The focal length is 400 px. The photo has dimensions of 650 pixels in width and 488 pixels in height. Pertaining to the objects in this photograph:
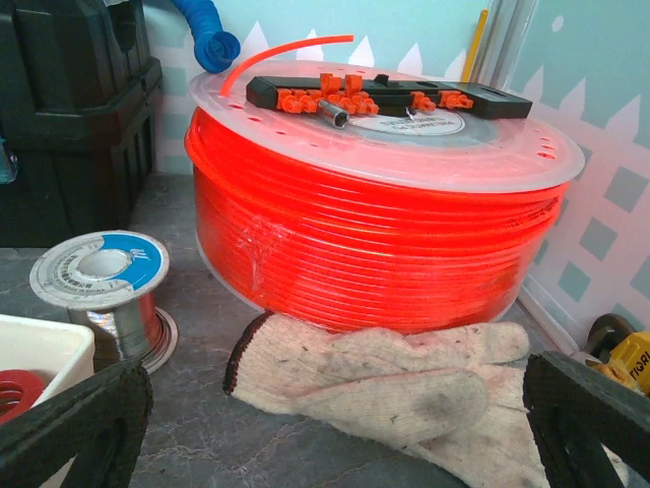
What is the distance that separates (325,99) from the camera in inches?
10.74

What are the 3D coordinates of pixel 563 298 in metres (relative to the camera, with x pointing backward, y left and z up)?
(-0.382, -0.235, -0.055)

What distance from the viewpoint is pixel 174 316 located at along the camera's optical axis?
0.865ft

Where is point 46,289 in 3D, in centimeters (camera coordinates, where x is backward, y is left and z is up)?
(-18.6, 13.2, -2.2)

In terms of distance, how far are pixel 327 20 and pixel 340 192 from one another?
11.58 inches

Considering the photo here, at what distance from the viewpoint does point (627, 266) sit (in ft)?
1.06

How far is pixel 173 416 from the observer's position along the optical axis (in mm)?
206

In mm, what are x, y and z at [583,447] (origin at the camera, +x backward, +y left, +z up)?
(-77, -52, -41)

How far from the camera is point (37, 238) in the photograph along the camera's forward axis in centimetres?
29.4

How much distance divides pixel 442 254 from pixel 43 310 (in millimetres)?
254

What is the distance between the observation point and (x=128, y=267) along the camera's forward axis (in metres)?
0.21

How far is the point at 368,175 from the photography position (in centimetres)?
20.3

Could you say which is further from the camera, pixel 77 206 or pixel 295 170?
pixel 77 206

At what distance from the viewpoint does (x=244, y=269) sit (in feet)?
0.88

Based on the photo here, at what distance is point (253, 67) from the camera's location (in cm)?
35.4

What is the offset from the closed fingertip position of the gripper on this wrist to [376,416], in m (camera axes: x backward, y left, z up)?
(-0.102, -0.026, -0.054)

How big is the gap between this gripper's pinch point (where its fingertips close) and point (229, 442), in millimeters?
131

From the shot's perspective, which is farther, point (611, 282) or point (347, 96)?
point (611, 282)

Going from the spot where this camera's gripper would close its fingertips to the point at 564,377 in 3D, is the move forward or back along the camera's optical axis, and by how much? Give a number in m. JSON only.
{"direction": "back", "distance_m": 0.019}

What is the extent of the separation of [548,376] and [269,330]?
0.18 metres

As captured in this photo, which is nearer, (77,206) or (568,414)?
(568,414)

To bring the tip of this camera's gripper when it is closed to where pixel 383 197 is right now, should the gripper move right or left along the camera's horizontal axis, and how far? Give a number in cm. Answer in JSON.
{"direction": "right", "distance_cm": 3.1}

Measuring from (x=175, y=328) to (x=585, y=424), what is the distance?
23.1 cm

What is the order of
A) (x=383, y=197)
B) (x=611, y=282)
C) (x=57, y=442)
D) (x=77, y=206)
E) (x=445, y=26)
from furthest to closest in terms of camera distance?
(x=445, y=26)
(x=611, y=282)
(x=77, y=206)
(x=383, y=197)
(x=57, y=442)

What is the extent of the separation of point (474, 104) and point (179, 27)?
30.3 cm

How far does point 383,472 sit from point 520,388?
0.10 meters

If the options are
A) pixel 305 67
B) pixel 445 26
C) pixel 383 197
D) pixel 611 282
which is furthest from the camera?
pixel 445 26
